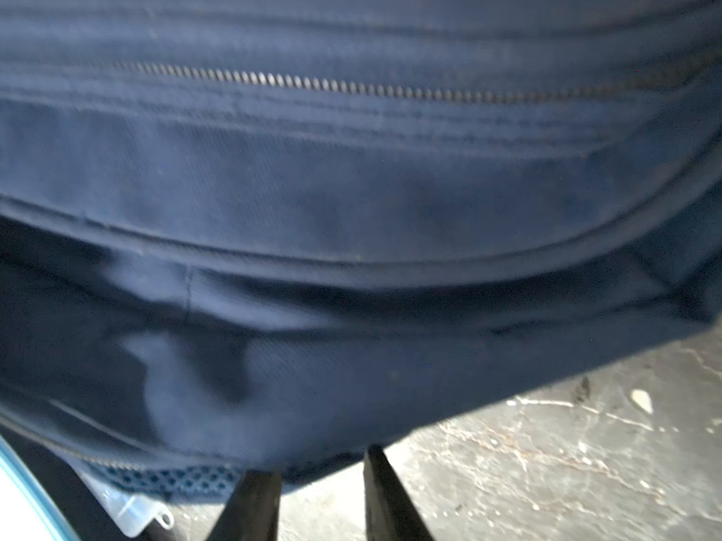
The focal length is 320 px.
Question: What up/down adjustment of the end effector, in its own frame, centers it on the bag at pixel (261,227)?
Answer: up by 2.4 inches

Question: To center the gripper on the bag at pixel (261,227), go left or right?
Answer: left

